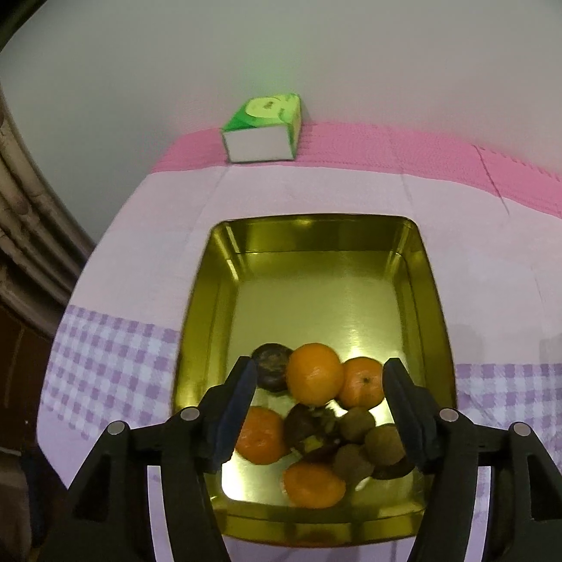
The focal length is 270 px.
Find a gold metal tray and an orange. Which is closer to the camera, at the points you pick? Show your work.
Gold metal tray: at (349, 283), depth: about 23.2 cm
Orange: at (313, 369), depth: about 15.1 cm
Compare the depths: 15.1 < 23.2
Closer: orange
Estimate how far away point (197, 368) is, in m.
0.176
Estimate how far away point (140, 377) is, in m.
0.190
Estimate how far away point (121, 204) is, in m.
0.601
